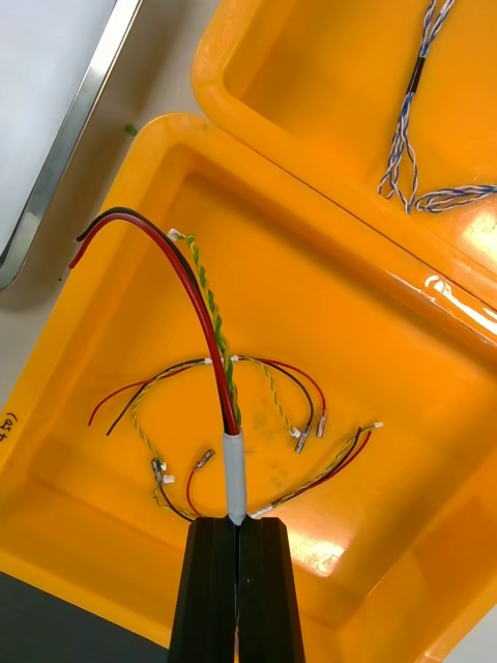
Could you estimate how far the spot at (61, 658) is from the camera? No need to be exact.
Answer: around 38cm
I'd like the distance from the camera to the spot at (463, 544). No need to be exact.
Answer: around 30cm
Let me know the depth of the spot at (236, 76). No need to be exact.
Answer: around 22cm
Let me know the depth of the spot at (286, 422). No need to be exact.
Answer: around 31cm
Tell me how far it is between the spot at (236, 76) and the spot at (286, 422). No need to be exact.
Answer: around 23cm
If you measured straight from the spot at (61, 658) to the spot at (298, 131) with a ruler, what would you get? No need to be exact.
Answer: around 50cm
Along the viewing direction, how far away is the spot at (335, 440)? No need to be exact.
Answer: around 31cm
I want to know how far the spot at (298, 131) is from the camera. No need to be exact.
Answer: around 26cm
